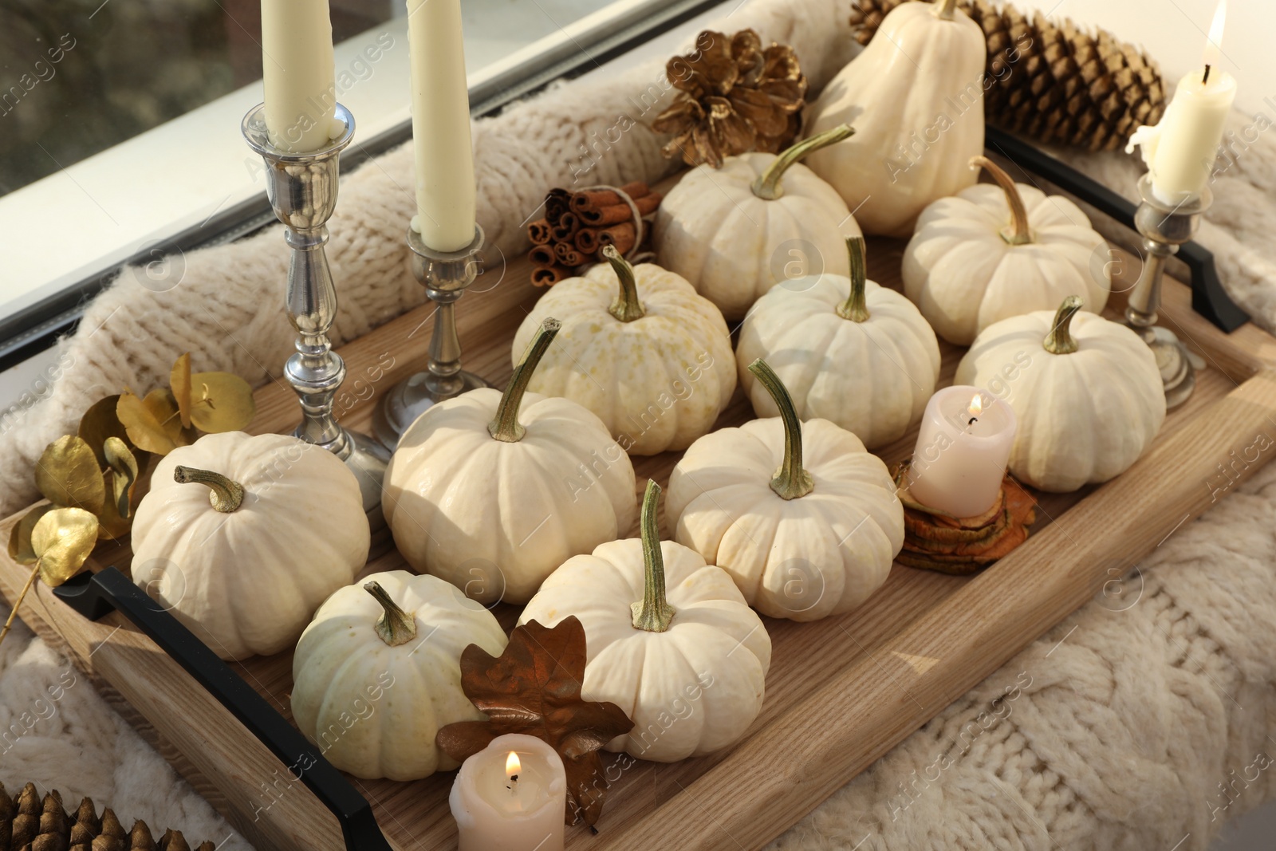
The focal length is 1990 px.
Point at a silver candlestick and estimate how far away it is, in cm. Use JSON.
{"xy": [316, 299], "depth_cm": 73.3}
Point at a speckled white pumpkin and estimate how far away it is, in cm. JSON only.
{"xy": [636, 353], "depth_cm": 79.1}
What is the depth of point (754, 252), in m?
0.858
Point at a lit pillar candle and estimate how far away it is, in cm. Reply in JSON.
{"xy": [961, 452], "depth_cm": 76.3}
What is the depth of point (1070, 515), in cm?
80.1
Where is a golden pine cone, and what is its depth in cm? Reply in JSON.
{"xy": [733, 98], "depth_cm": 89.5}
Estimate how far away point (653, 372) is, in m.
0.791
